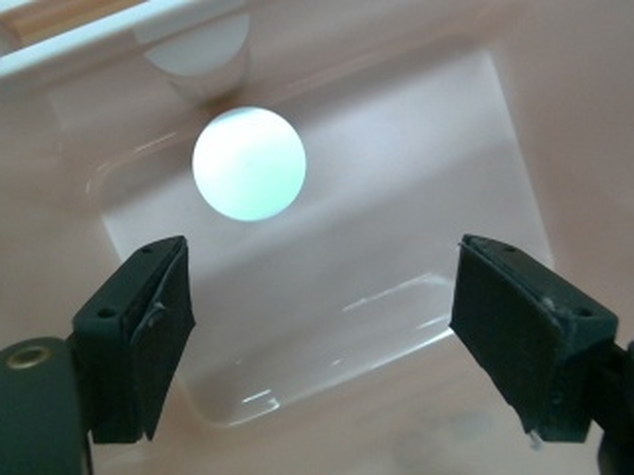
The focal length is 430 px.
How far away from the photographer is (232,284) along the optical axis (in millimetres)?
211

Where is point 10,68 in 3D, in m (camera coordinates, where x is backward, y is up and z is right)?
(-0.072, 0.030, -0.054)

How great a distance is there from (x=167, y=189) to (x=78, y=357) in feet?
0.471

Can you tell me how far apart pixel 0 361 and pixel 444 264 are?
203 millimetres

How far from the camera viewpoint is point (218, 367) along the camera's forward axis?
0.711 feet

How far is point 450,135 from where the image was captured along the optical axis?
8.61 inches

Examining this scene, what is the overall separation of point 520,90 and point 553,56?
2.3 cm

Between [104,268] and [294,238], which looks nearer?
[104,268]

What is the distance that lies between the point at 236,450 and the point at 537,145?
218 mm

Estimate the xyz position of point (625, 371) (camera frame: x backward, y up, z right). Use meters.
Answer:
(-0.069, -0.020, 0.047)

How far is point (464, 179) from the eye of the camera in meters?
0.223

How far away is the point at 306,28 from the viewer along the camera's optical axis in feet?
0.620

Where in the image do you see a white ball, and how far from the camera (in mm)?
[248,165], 152 mm

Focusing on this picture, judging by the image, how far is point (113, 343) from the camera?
6.5 centimetres

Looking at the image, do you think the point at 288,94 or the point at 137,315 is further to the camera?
the point at 288,94

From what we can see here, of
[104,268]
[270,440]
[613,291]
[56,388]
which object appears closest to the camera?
[56,388]

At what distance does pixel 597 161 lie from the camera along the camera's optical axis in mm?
191

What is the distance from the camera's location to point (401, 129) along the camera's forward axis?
0.214 meters
